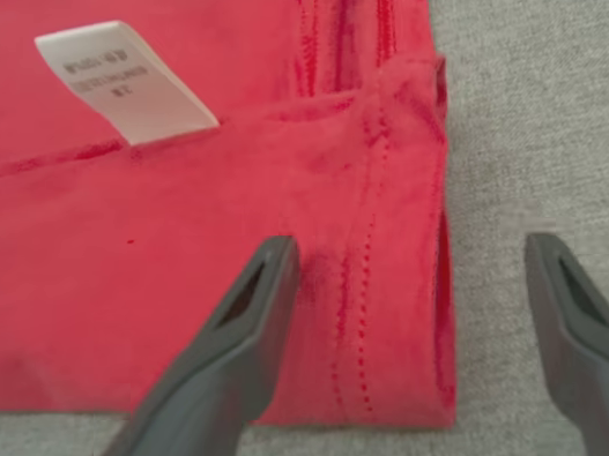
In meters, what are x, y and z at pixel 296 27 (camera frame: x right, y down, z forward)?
(-0.002, -0.062, 0.177)

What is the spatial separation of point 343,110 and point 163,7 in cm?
11.3

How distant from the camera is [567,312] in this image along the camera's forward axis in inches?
3.29

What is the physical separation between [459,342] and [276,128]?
2.75 inches

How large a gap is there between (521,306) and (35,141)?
159 mm

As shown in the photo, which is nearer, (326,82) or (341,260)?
(341,260)

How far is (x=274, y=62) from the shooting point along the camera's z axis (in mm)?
173

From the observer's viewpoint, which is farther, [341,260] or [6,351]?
[6,351]

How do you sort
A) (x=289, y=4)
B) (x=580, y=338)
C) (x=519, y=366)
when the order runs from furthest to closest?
(x=289, y=4) > (x=519, y=366) > (x=580, y=338)

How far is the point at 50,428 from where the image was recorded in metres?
0.138

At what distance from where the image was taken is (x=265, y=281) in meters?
0.097

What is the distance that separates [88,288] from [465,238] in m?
0.089

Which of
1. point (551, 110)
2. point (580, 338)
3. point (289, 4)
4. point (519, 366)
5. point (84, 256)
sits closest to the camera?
point (580, 338)

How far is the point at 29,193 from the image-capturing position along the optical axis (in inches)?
6.82

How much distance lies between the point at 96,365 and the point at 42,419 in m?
0.021

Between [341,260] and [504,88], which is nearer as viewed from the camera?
[341,260]

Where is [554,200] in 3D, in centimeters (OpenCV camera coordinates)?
(5.3, -0.6, 11.6)

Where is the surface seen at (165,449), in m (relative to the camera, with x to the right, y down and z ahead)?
(-0.016, 0.026, 0.070)

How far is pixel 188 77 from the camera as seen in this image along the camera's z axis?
0.185 m

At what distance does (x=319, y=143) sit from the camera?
13.5 centimetres

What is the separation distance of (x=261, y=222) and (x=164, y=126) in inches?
1.65

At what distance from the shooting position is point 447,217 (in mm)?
124

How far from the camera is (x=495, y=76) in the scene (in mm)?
141
